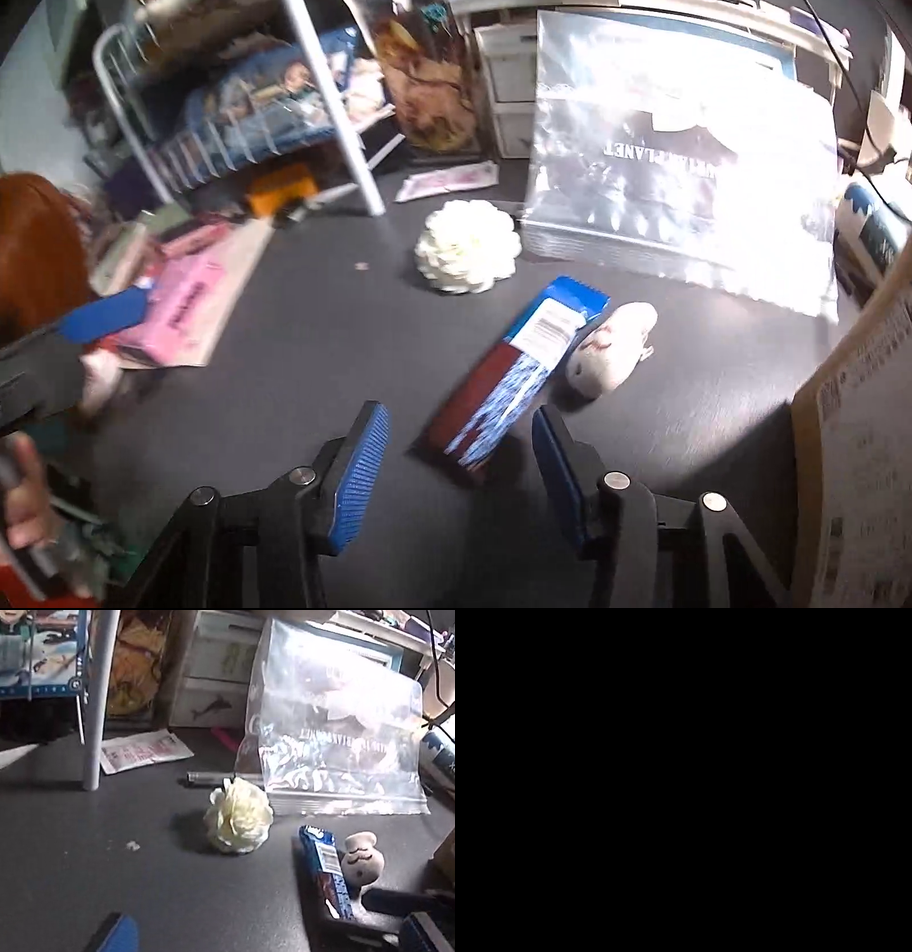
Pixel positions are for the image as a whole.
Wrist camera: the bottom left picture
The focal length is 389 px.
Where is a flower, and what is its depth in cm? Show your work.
Location: (239, 817)
Edges: (227, 854), (250, 783)
Span in pixels = sqrt((250 - 227)^2 + (854 - 783)^2) = 75 px
Real span: about 5.6 cm
Depth = focal length * real span / span in pixels = 389 * 5.6 / 75 = 29.0 cm
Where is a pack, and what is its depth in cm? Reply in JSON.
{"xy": [325, 871], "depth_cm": 27.2}
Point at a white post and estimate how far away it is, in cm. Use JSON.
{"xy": [106, 637], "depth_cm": 20.5}
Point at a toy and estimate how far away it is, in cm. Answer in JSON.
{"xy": [362, 865], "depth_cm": 28.4}
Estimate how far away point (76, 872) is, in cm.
22.1
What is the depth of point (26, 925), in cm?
18.2
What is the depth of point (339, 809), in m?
0.361
